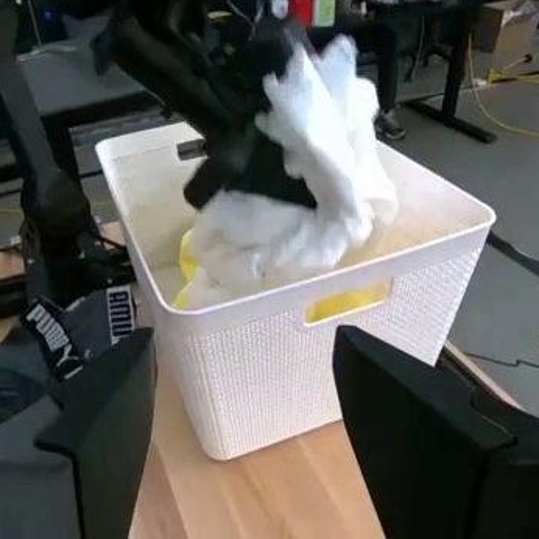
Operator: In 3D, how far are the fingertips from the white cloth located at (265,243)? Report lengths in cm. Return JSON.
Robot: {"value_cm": 30.2}
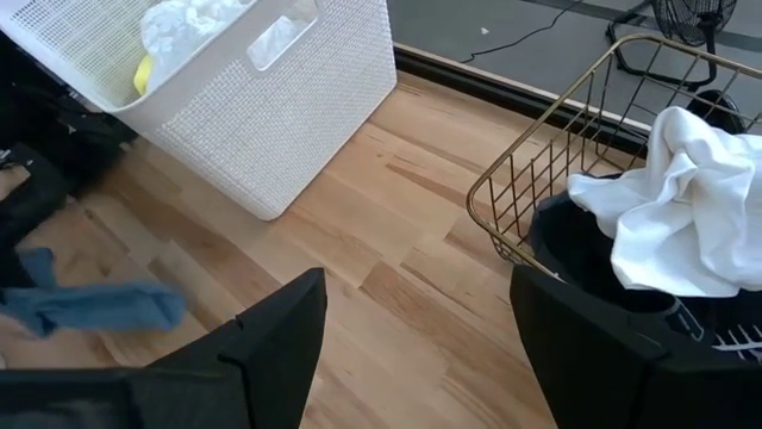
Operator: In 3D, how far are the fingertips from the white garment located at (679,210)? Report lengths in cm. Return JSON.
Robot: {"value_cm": 23.5}
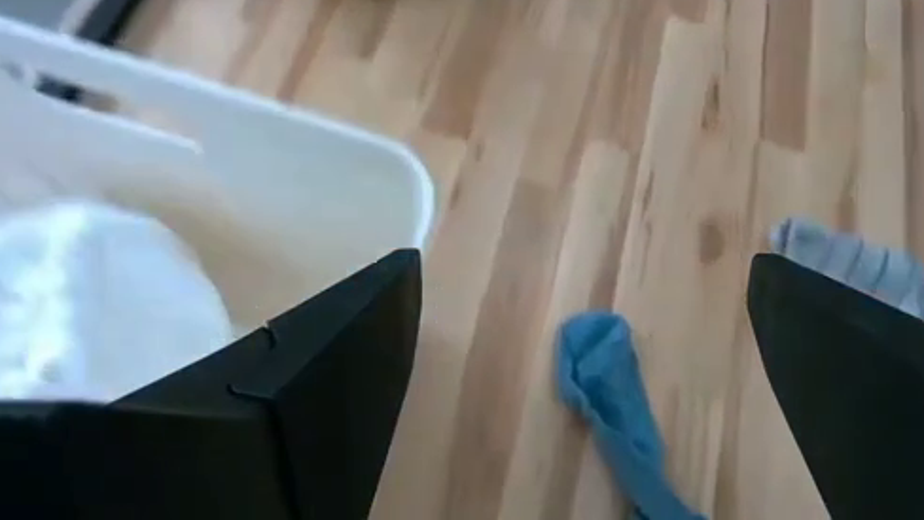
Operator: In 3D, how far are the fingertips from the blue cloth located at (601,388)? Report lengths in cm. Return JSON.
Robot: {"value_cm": 31.0}
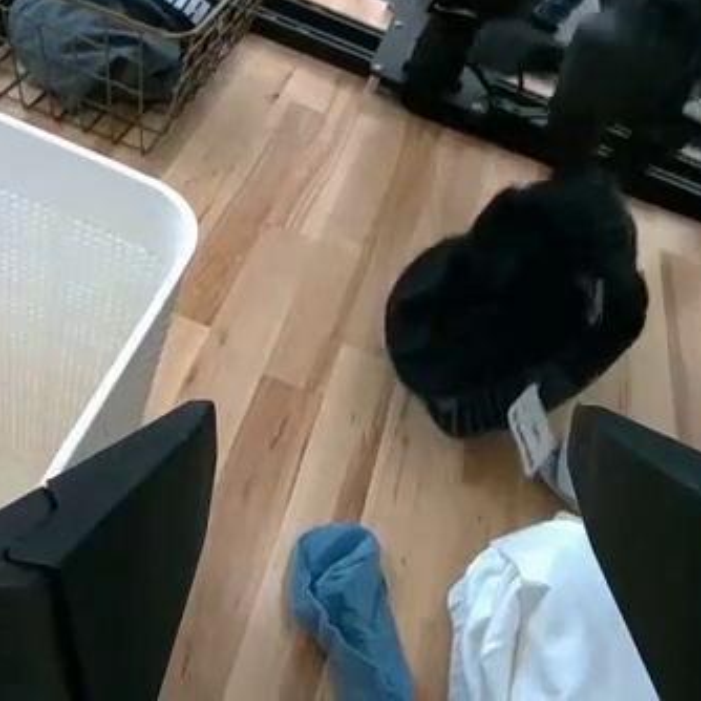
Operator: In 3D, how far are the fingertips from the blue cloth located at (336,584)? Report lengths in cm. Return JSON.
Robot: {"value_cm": 28.2}
